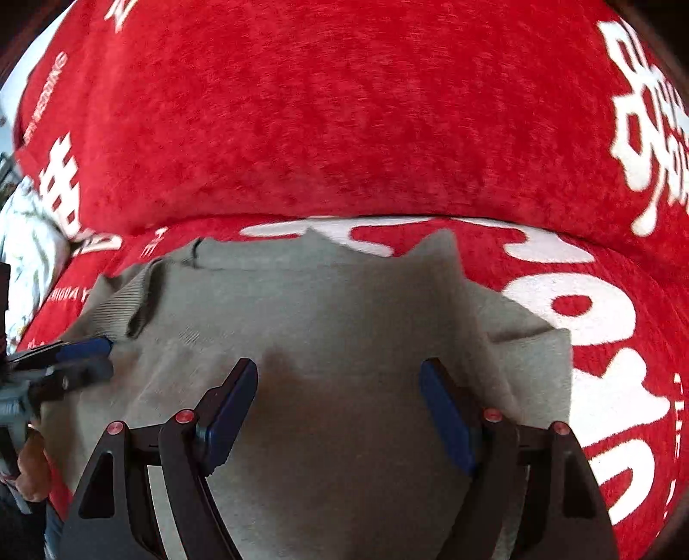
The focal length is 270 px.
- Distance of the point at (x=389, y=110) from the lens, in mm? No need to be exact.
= 119
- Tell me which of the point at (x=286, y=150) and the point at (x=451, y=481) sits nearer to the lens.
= point at (x=451, y=481)
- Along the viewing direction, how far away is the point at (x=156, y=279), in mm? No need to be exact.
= 206
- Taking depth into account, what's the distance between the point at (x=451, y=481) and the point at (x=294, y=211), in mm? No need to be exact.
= 217
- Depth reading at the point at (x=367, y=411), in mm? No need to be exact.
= 113
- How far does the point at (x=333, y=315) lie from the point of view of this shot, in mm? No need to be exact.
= 150
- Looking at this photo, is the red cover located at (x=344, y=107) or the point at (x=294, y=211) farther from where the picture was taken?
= point at (x=294, y=211)
